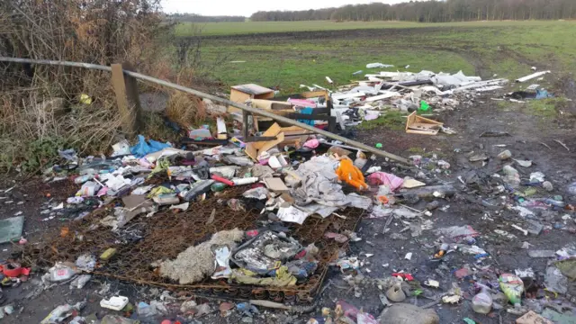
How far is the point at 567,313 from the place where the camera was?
10.3 feet

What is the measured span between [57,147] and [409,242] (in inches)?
208

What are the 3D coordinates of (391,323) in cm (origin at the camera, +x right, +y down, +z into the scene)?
(77, 120, 305)

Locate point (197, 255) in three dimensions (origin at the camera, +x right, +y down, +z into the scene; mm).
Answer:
(-838, 864, 3797)

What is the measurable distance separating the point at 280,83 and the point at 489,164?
7.85 meters

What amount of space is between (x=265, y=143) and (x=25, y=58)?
4.27 metres

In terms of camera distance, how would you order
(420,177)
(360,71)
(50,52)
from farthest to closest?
1. (360,71)
2. (50,52)
3. (420,177)

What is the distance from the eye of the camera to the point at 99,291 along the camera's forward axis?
139 inches

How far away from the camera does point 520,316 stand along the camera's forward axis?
10.3 feet

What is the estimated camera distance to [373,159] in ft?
21.0

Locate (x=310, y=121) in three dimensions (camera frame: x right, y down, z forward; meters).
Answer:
(0.41, -0.71, 7.29)

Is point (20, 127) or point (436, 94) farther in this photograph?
point (436, 94)

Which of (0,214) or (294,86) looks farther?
(294,86)

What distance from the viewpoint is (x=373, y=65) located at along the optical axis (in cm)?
1581

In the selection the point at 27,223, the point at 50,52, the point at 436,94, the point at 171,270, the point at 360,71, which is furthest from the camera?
the point at 360,71

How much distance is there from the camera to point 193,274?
140 inches

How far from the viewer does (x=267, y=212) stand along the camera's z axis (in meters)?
4.69

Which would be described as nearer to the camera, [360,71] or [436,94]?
[436,94]

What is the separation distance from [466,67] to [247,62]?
29.1 ft

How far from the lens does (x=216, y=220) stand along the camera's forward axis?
15.1 ft

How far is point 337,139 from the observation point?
623 cm

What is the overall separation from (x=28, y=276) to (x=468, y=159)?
5937 mm

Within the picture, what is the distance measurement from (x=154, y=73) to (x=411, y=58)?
45.0 ft
